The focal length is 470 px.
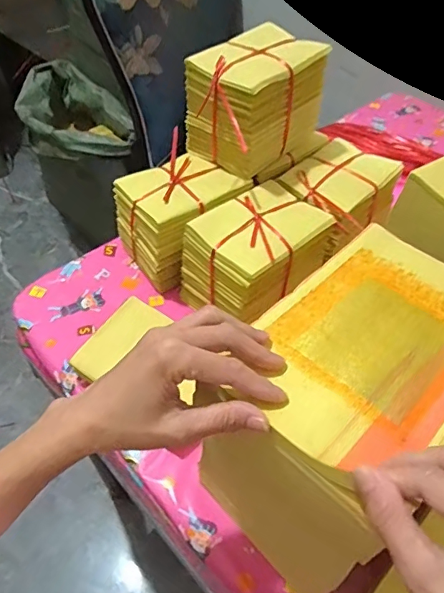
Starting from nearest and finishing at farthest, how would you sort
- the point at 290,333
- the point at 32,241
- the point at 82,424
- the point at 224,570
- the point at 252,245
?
the point at 82,424 → the point at 290,333 → the point at 224,570 → the point at 252,245 → the point at 32,241

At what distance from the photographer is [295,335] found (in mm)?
363

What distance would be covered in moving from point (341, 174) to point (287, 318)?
1.195ft

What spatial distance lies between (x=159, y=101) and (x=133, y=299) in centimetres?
85.8

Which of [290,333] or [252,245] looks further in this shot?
[252,245]

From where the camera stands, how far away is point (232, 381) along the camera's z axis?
299mm

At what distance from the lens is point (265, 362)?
0.331 meters

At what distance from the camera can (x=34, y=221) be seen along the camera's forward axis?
192.4 centimetres

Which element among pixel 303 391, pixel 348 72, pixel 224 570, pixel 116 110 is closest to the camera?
pixel 303 391

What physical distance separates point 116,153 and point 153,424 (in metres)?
1.190

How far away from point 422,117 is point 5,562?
54.83 inches

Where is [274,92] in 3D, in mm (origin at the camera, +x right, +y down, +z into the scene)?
(64, -251, 582)

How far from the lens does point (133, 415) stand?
0.966 feet

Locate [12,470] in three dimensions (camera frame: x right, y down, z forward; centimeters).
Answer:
(-13.2, 10.9, 29.8)

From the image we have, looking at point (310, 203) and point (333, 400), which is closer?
point (333, 400)

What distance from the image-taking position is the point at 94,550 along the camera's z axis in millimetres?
1148

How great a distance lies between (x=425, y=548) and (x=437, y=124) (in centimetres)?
97.9

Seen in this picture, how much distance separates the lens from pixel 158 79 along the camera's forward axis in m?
1.239

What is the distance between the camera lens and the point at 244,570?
45.6 centimetres

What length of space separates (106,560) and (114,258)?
81.4cm

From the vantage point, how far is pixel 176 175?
64.6 centimetres

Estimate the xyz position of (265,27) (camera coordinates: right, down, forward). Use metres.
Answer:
(0.060, -0.370, 0.652)

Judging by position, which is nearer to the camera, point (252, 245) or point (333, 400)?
point (333, 400)
